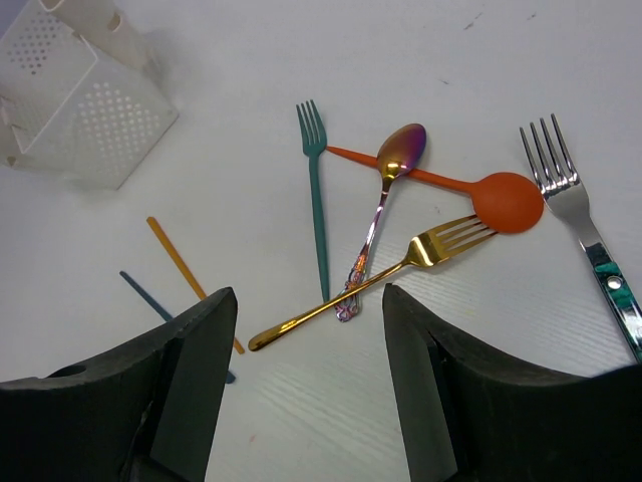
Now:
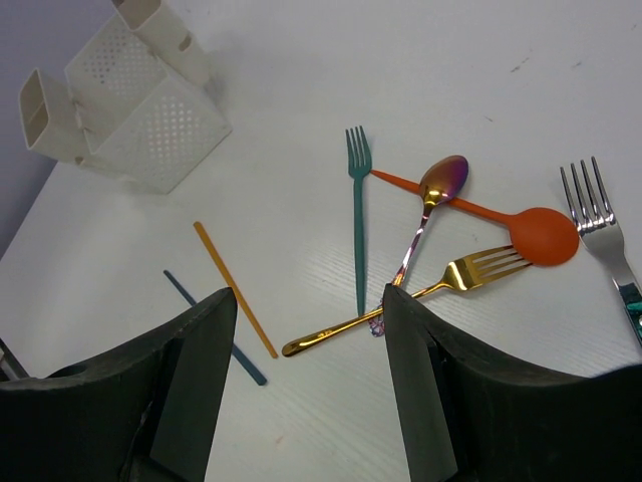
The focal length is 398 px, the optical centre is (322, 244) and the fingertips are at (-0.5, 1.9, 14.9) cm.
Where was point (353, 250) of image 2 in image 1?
[313, 233]
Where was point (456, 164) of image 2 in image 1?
[414, 133]
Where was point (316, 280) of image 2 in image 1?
[277, 269]
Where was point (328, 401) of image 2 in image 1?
[299, 394]
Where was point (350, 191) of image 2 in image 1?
[306, 171]
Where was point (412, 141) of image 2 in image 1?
[367, 112]
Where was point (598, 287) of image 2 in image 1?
[565, 251]
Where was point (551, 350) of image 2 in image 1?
[522, 321]
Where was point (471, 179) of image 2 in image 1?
[430, 147]
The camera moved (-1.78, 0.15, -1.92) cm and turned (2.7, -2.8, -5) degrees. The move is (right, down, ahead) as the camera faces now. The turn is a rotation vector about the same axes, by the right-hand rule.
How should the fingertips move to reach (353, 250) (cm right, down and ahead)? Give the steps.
Match in image 1: (313, 233)
Lens distortion: small
Corrected for the turn = (313, 233) rotated by (-2.7, 2.8, 5) degrees = (333, 252)
Shift in x = 333 - 353 = -20 px
Pixels from centre = 333 - 322 = 11 px
Depth = (focal length * move right - pixels from centre * move ahead) / shift = (398 * (-1.78) - 11 * (-1.92)) / (-20) = (-708.44 - (-21.12)) / (-20) = -687.32 / (-20) = 34.4 cm
Right of the camera = (x - centre x) * depth / focal length = (353 - 322) * 34.4 / 398 = 2.7 cm
Down from the camera = (y - centre y) * depth / focal length = (250 - 244) * 34.4 / 398 = 0.5 cm
Offset = (right, down, depth) - fingertips = (2.7, 0.5, 34.4) - (-0.5, 1.9, 14.9) = (3.2, -1.4, 19.5) cm
Would the fingertips close on that exact spot? no
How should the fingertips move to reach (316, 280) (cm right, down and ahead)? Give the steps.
Match in image 1: (277, 269)
Lens distortion: small
Corrected for the turn = (277, 269) rotated by (-2.7, 2.8, 5) degrees = (294, 285)
Shift in x = 294 - 316 = -22 px
Pixels from centre = 294 - 322 = -28 px
Depth = (focal length * move right - pixels from centre * move ahead) / shift = (398 * (-1.78) - (-28) * (-1.92)) / (-22) = (-708.44 - 53.76) / (-22) = -762.2 / (-22) = 34.6 cm
Right of the camera = (x - centre x) * depth / focal length = (316 - 322) * 34.6 / 398 = -0.5 cm
Down from the camera = (y - centre y) * depth / focal length = (280 - 244) * 34.6 / 398 = 3.1 cm
Offset = (right, down, depth) - fingertips = (-0.5, 3.1, 34.6) - (-0.5, 1.9, 14.9) = (0.0, 1.2, 19.7) cm
Would the fingertips close on that exact spot? no
